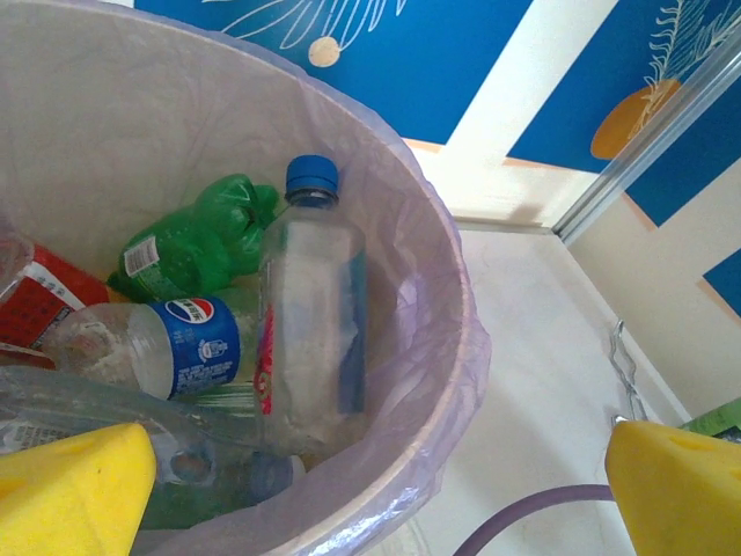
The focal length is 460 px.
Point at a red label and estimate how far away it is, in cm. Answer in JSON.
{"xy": [263, 371], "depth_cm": 21.8}
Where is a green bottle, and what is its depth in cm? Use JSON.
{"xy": [721, 423], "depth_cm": 60.5}
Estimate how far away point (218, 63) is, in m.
0.25
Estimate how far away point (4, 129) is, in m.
0.23
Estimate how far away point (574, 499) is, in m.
0.51
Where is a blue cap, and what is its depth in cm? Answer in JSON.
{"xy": [309, 170], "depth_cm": 25.8}
